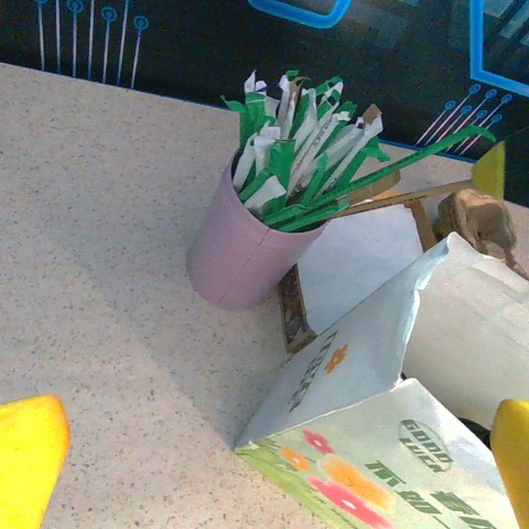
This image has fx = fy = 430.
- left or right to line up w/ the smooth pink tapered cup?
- left
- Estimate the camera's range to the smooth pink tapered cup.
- approx. 38.7 centimetres
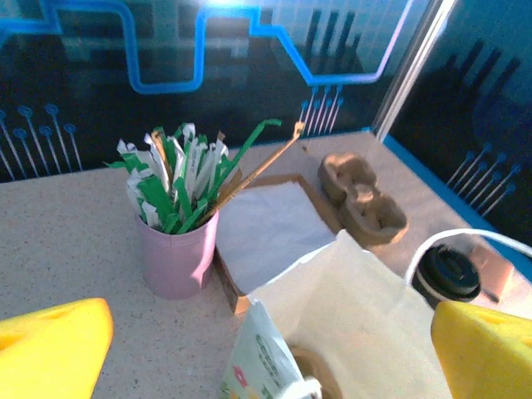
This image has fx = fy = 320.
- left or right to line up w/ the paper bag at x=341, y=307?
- right
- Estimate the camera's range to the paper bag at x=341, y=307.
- approx. 32.6 centimetres
